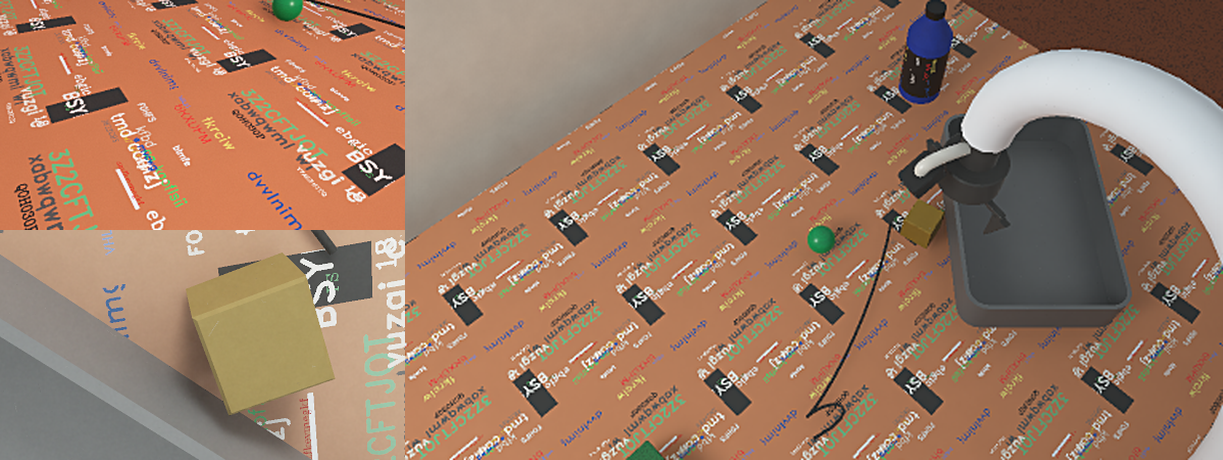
Could you work out the distance between the surface at (57, 265) and the cube seen at (260, 333)? No need to be exact.
=> 9 cm
How far does the camera sit from the bin seen at (16, 426)? No need to be exact.
=> 27 cm
Please tell me whether the surface at (357, 385) or the cube seen at (260, 333) is farther from the camera.
=> the surface at (357, 385)
Please give distance of the surface at (105, 257) from the bin seen at (16, 426). No need to be exact.
=> 9 cm
Tell me the distance from the viewpoint to the surface at (156, 345). No need to be exact.
=> 26 cm
From where this photo was taken, how far away is the surface at (57, 265)? No need to be exact.
=> 25 cm
Give me the depth of the surface at (190, 284). No need to be exact.
=> 26 cm
Depth to the surface at (303, 254), please. No need to be exact.
=> 26 cm
